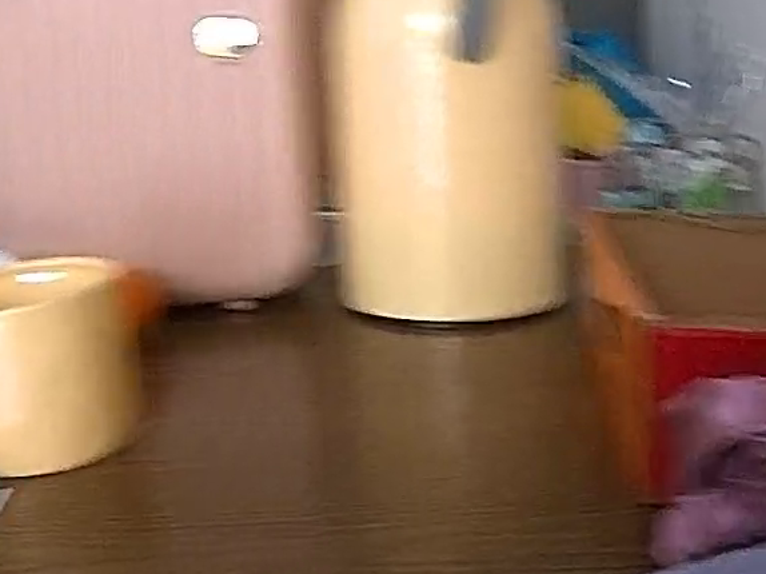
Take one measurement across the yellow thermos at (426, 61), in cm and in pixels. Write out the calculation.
True size ≈ 13.7 cm
Endpoints: (328, 63), (557, 59)
Apparent size = √((557 − 328)² + (63 − 59)²) = 229 px
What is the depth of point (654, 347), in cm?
34.5
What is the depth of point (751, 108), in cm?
217.3
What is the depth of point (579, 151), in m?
2.737
